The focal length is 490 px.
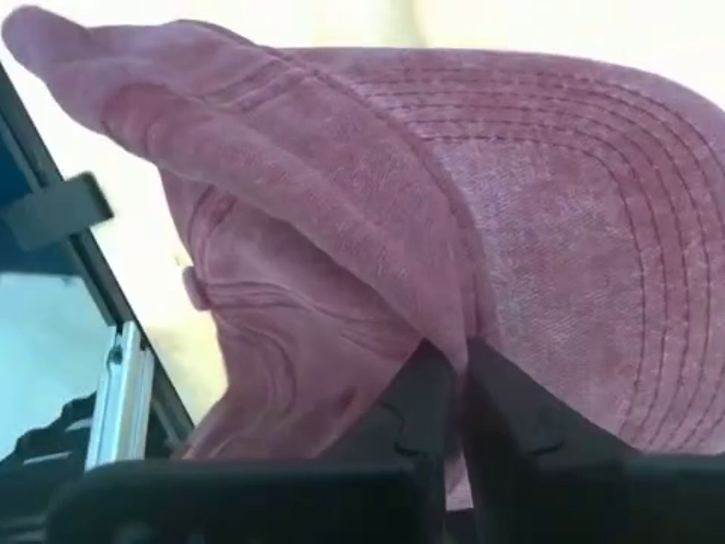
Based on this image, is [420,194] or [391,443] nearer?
[391,443]

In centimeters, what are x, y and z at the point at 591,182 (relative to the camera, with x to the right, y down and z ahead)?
(5.1, -2.0, 10.4)

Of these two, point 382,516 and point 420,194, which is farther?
point 420,194

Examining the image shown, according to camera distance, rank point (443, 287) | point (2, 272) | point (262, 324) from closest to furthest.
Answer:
point (443, 287) → point (262, 324) → point (2, 272)

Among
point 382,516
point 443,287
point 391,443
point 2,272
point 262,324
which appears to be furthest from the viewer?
point 2,272

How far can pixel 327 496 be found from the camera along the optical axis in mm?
35

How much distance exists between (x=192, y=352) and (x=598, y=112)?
9.97 inches

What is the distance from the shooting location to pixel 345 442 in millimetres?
62

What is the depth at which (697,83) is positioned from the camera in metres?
0.18

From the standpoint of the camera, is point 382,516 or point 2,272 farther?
point 2,272

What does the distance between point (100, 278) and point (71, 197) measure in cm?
4.7

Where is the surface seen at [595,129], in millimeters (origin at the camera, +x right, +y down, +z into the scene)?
(52, -32, 103)

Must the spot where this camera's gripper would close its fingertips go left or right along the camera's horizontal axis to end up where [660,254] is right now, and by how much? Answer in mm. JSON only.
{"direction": "right", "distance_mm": 47}

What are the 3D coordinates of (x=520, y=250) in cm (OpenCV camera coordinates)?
(3.5, -0.5, 10.6)

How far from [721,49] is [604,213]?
0.14 metres

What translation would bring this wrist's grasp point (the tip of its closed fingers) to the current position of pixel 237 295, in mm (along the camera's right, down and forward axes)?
(-50, -13, 13)

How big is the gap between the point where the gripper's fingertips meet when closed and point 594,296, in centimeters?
3.5

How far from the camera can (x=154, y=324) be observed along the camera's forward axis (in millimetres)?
289

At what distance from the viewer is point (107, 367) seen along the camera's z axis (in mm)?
292

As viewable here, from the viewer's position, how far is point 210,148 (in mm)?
105

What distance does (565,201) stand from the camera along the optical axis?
0.345ft

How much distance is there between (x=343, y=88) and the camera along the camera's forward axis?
106mm

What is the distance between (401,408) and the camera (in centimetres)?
7.0

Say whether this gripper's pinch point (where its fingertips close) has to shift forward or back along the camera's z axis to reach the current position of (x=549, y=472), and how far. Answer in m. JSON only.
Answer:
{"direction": "back", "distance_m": 0.054}

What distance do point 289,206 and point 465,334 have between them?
0.04 m

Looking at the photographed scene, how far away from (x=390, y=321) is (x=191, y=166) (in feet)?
0.18

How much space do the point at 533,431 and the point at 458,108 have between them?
0.07 metres
